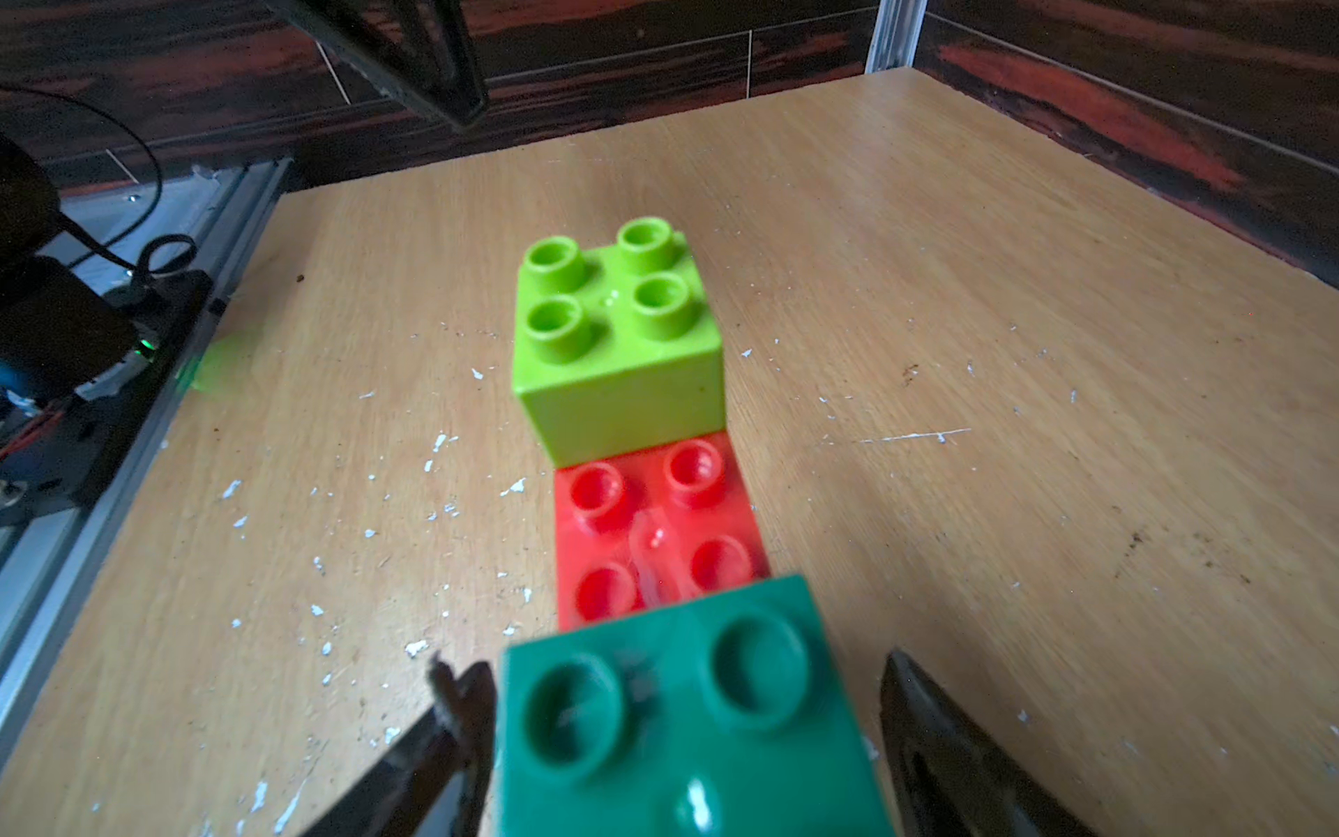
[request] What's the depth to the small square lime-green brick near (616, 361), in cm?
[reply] 6.8
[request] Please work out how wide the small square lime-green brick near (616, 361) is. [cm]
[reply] 3.0
